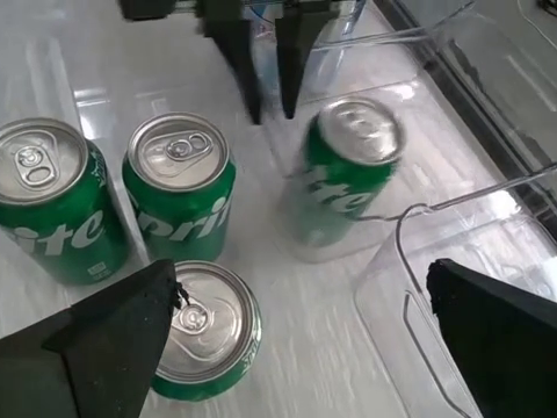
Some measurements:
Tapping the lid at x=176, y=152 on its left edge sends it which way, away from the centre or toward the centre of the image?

Toward the centre.

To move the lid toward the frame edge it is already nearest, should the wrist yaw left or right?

Right.

